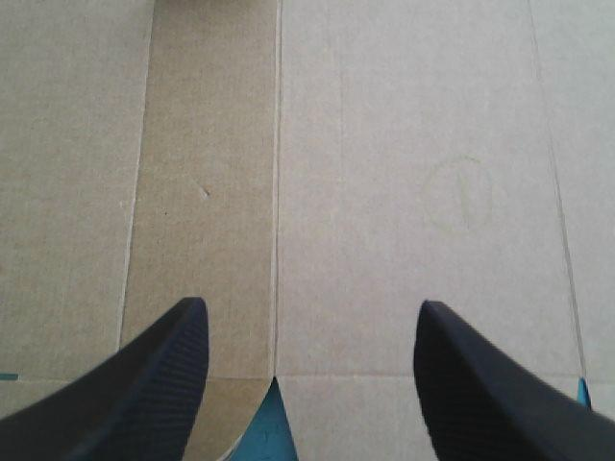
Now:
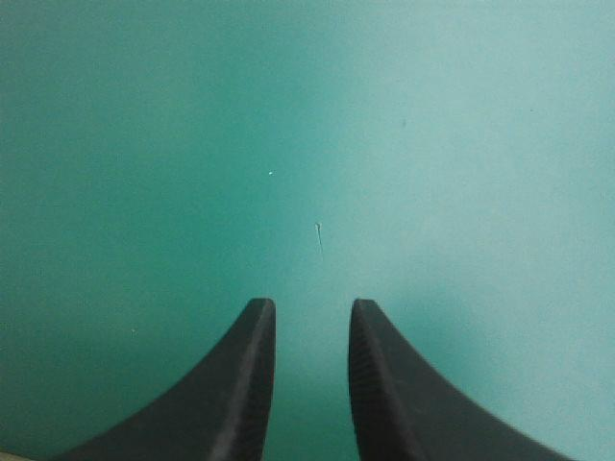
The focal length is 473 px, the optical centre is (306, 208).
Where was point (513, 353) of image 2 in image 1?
[526, 102]
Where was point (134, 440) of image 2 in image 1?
on the gripper
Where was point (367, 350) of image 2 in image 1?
on the gripper
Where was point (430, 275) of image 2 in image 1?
[460, 47]
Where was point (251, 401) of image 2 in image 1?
on the gripper
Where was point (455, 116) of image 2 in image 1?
out of view
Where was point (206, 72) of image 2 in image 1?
out of view
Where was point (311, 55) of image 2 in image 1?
out of view
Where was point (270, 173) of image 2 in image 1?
out of view
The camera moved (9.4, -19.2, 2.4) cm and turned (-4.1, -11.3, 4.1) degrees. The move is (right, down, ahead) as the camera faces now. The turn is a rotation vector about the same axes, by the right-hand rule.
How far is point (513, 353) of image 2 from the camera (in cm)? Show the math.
Same point in image 1: (526, 102)
Lens distortion: small
Corrected for the turn = (526, 102) rotated by (4.1, 11.3, -4.1) degrees = (648, 29)
Disparity in y = 29 - 353 = -324 px
Pixels from centre = 29 - 208 = -179 px
Depth = (focal length × move down - pixels from centre × move ahead) / disparity = (473 × (-19.2) - (-179) × 2.4) / (-324) = (-9081.6 - (-429.6)) / (-324) = -8652 / (-324) = 26.7 cm
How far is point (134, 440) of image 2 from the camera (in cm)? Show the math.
Same point in image 1: it moves with the camera, so can't triangulate
Depth ≈ 6.2 cm
